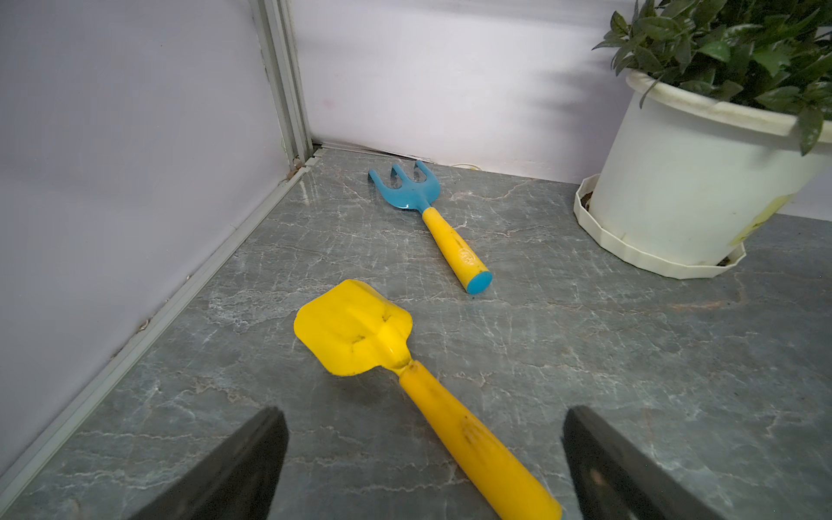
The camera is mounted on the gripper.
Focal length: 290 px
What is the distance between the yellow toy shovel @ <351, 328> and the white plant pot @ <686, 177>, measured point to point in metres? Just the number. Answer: 0.281
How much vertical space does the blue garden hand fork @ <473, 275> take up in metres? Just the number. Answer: 0.024
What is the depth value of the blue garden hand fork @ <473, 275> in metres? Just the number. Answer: 0.247
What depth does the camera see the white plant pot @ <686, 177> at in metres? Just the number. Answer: 0.232
